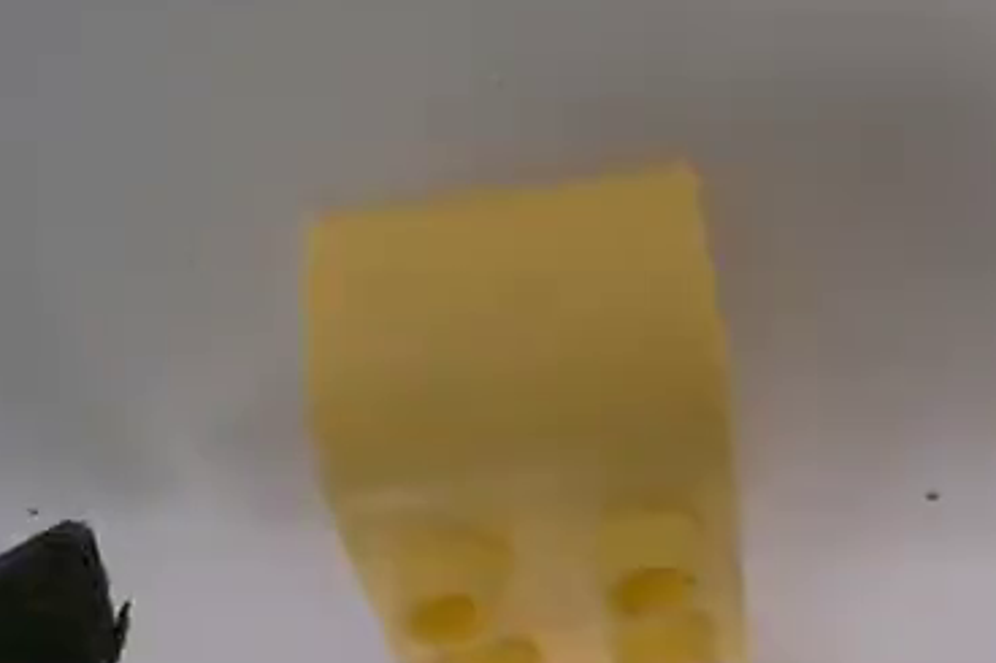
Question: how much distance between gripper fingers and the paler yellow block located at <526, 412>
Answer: roughly 0.024 m

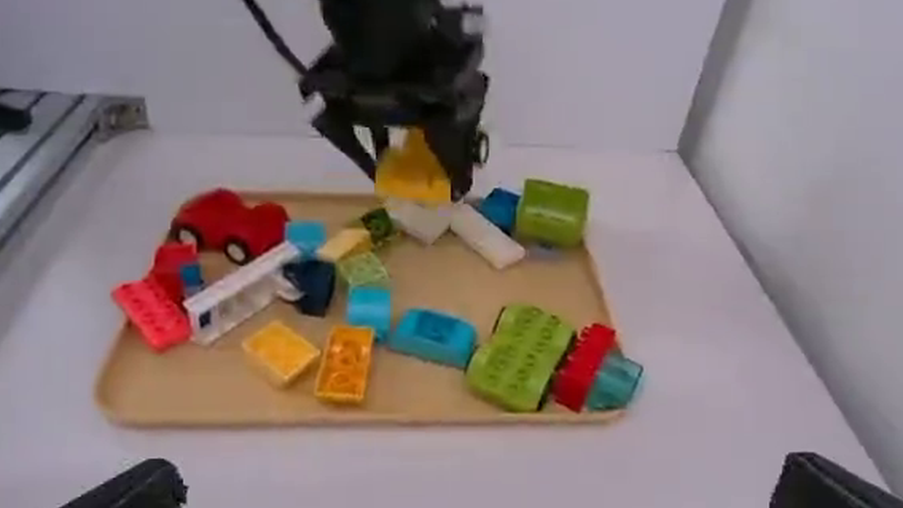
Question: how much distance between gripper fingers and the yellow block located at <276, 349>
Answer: roughly 0.378 m

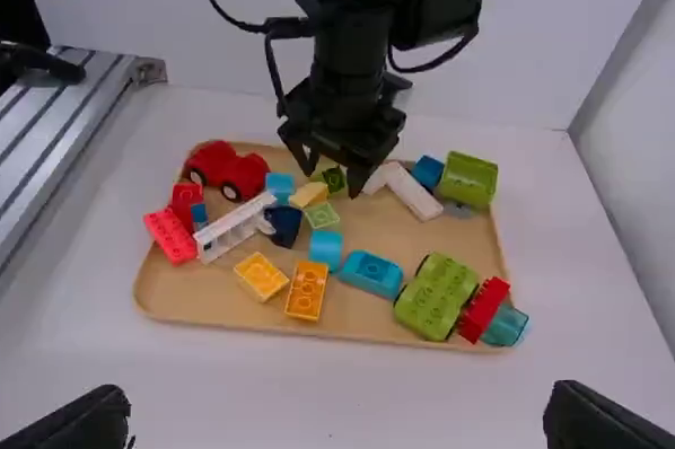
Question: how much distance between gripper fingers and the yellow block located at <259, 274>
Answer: roughly 0.346 m

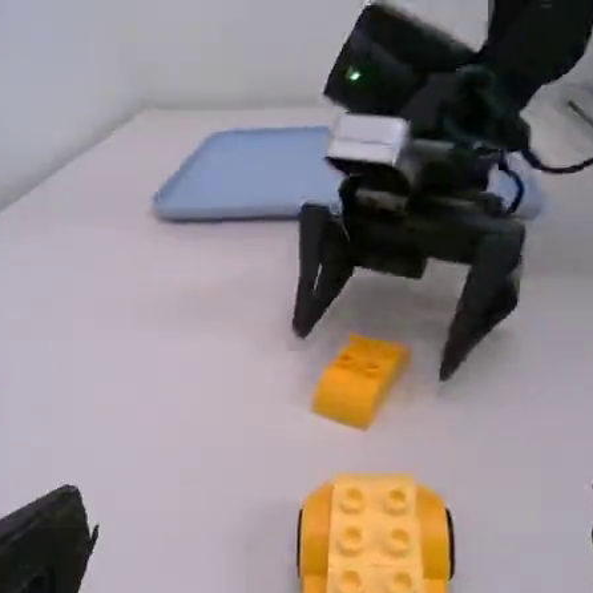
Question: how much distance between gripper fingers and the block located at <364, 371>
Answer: roughly 0.191 m

